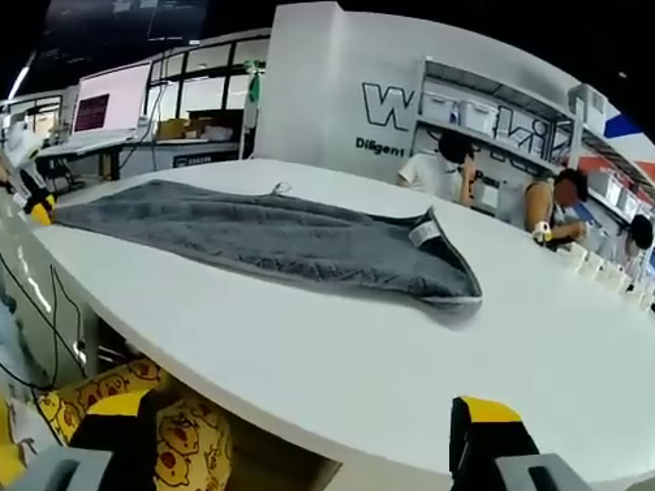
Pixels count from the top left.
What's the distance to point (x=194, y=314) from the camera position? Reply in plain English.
The range from the camera to point (x=194, y=314) is 20.9 centimeters.
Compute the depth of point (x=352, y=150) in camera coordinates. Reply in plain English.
Point (x=352, y=150) sits 281.7 centimeters from the camera.
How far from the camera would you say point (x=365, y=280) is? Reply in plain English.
The distance between the lens and point (x=365, y=280) is 30.1 centimeters.
